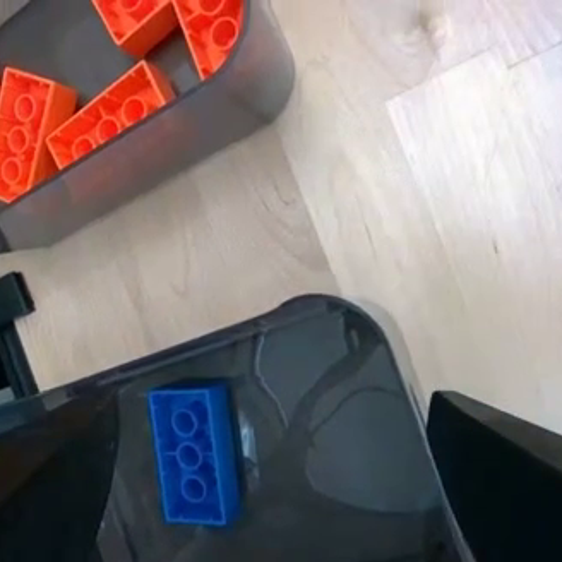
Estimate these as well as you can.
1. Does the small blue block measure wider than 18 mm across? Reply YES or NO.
YES
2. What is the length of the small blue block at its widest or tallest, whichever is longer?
65 mm
